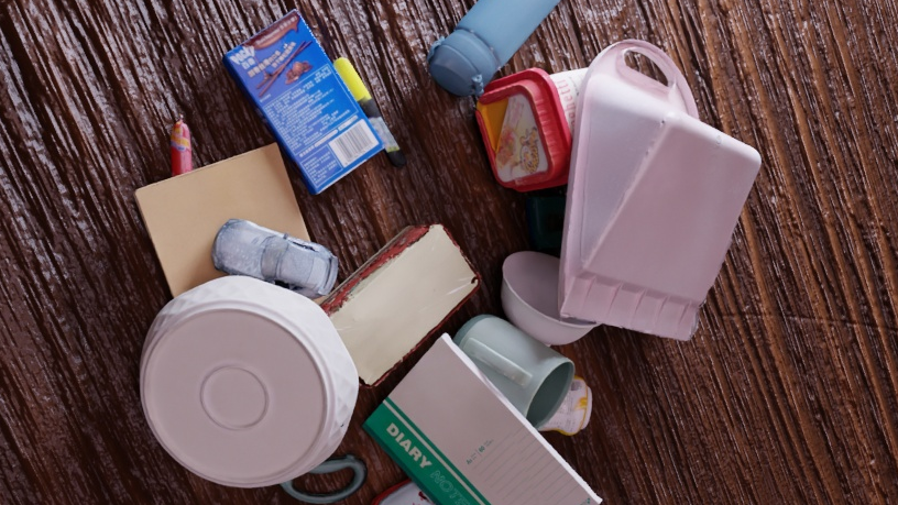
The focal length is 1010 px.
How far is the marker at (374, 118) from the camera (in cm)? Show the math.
Edges: (339, 57), (403, 165)
Real size across the line of sight ≈ 12.5 cm
Size in the image = √((403 - 339)² + (165 - 57)²) = 126 px
Distance = focal length × real size / size in the image = 1010 × 12.5 / 126 = 100.2 cm
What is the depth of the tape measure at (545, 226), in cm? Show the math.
Edges: (549, 191), (549, 253)
Real size across the line of sight ≈ 6.6 cm
Size in the image = 253 - 191 = 62 px
Distance = focal length × real size / size in the image = 1010 × 6.6 / 62 = 107.5 cm
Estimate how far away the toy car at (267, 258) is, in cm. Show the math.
Edges: (214, 240), (337, 276)
Real size across the line of sight ≈ 12.1 cm
Size in the image = √((337 - 214)² + (276 - 240)²) = 128 px
Distance = focal length × real size / size in the image = 1010 × 12.1 / 128 = 95.5 cm
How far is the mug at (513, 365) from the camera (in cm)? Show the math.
Edges: (467, 321), (557, 411)
Real size across the line of sight ≈ 12.3 cm
Size in the image = √((557 - 467)² + (411 - 321)²) = 127 px
Distance = focal length × real size / size in the image = 1010 × 12.3 / 127 = 97.8 cm
